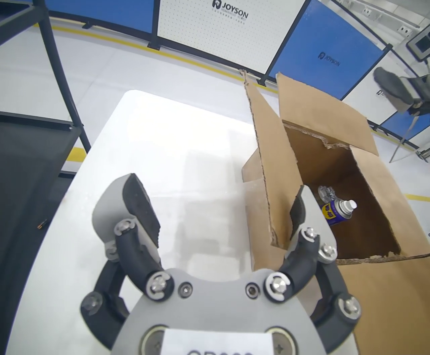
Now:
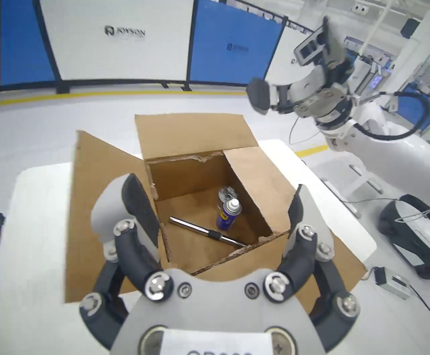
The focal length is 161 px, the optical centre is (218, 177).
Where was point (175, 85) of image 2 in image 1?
[252, 75]
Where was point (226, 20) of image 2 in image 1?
[329, 28]
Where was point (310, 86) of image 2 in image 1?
out of view
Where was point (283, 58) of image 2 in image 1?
[370, 86]
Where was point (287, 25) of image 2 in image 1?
[388, 54]
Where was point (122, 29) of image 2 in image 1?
[228, 6]
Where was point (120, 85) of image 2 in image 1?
[203, 58]
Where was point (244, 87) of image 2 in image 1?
hidden
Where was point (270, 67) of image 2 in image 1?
[354, 90]
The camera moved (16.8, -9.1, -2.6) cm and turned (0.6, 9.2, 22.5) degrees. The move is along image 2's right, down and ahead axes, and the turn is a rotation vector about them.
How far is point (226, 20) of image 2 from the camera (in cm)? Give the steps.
In image 1: (329, 28)
Lens distortion: too large to triangulate
Depth ≈ 189.3 cm
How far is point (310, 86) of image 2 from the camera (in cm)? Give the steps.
In image 1: out of view, so can't triangulate
Depth ≈ 21.7 cm
